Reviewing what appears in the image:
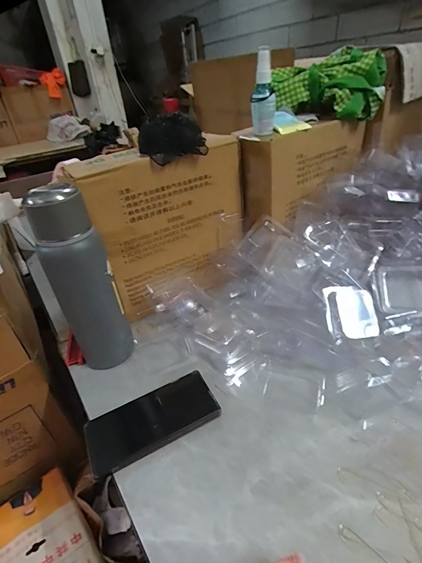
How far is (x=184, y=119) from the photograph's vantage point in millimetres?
470

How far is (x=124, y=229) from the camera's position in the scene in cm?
49.9

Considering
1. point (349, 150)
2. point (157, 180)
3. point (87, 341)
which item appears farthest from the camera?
point (349, 150)

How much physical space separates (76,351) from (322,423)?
386mm

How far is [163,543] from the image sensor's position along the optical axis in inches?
12.00

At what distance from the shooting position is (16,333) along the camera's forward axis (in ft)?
1.694

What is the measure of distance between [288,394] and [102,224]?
1.192 feet

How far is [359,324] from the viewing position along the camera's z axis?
0.462m

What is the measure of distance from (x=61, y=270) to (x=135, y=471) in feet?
0.895

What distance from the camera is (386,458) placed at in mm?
347

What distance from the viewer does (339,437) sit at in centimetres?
37.1

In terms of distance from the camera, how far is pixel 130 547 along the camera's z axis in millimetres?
571

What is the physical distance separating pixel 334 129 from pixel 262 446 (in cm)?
55.3

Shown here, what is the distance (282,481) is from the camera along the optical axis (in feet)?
1.107

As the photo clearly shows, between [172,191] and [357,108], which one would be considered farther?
[357,108]

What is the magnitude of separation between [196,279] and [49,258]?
0.284 m

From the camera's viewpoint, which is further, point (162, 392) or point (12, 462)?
point (12, 462)

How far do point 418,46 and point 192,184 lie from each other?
50.9cm

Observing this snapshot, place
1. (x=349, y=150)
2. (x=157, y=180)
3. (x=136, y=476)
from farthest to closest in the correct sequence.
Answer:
(x=349, y=150) > (x=157, y=180) > (x=136, y=476)

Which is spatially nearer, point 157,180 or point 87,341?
point 157,180

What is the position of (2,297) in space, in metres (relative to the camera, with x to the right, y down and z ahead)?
(-0.321, 0.024, 0.485)

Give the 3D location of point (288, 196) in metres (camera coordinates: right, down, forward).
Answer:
(0.143, -0.157, 0.582)

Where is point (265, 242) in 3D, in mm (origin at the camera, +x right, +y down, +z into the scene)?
(100, -71, 576)
